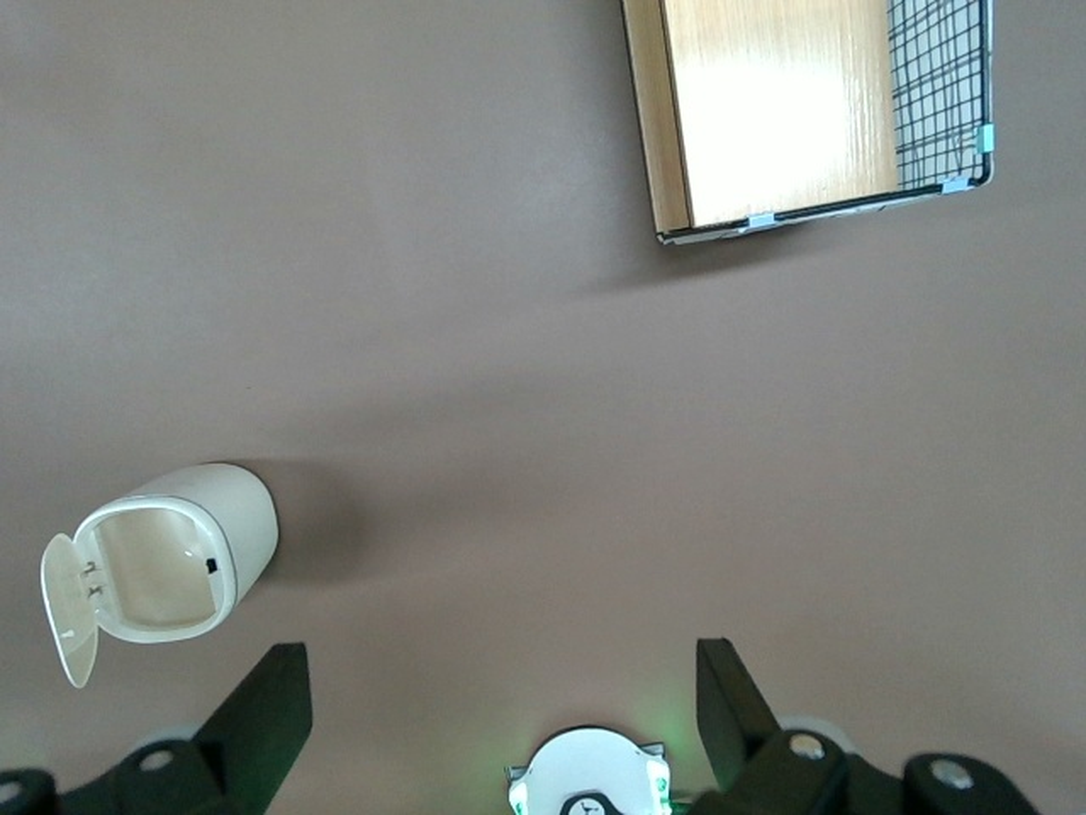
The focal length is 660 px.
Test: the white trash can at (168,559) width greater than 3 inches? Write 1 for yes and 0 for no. 1
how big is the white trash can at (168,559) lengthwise About 8.1 inches
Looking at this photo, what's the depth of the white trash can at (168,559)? About 23.5 inches
